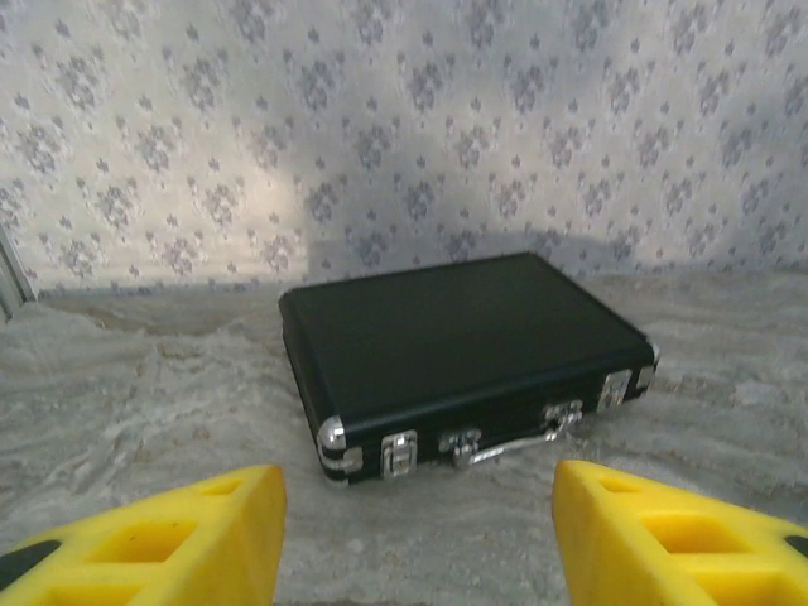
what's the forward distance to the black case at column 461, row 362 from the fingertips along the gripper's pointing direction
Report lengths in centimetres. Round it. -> Roughly 27 cm
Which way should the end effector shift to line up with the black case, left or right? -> Right
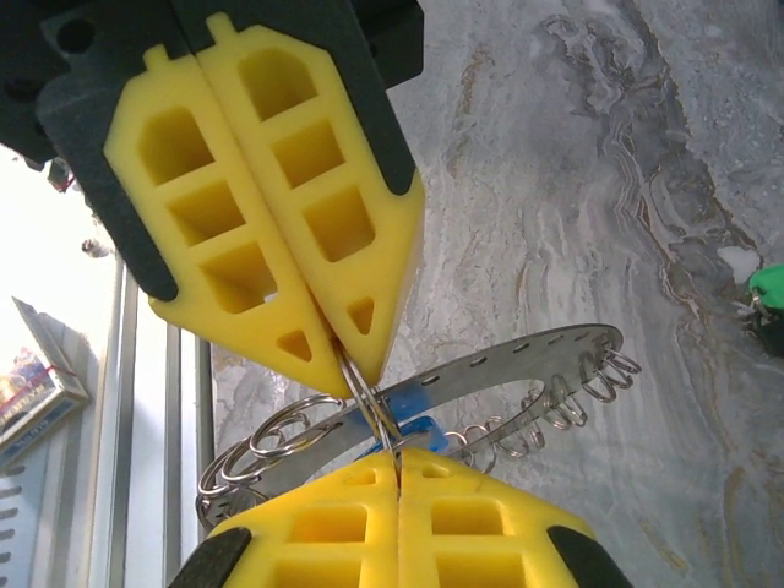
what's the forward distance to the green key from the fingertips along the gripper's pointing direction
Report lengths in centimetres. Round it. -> Roughly 15 cm
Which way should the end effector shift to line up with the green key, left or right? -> Right
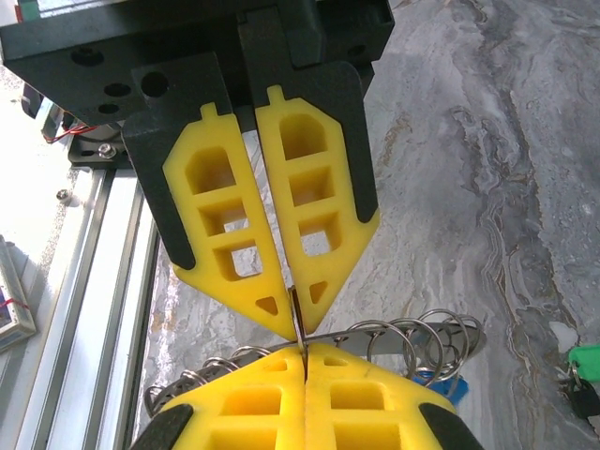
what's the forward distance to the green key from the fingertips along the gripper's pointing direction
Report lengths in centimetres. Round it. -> Roughly 11 cm
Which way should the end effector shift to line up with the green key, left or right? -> Right
